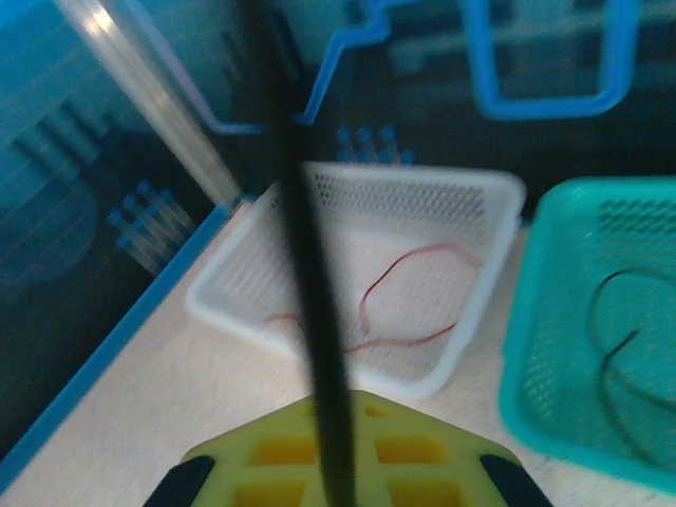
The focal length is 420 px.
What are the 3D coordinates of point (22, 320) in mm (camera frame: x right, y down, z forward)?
(-471, 93, 608)

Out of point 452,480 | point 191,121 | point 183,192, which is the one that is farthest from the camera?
point 183,192

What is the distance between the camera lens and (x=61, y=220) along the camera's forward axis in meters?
0.629

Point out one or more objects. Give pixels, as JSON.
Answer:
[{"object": "black cable", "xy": [301, 265]}]

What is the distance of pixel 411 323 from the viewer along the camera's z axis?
0.480m

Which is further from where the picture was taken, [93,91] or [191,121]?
[191,121]

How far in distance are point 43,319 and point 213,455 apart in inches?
28.16

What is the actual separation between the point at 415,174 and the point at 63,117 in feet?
1.729

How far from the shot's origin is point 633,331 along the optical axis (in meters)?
0.386

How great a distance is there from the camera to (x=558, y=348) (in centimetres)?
37.0

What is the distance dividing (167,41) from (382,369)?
0.558 metres

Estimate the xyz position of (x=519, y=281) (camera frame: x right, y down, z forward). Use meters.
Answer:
(0.153, 0.020, 0.350)

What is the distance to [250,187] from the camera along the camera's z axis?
827 millimetres

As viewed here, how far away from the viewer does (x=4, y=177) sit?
0.566 meters

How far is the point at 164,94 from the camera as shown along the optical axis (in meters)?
0.693

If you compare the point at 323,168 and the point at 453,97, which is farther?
the point at 323,168

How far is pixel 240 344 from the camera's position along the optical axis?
570 millimetres
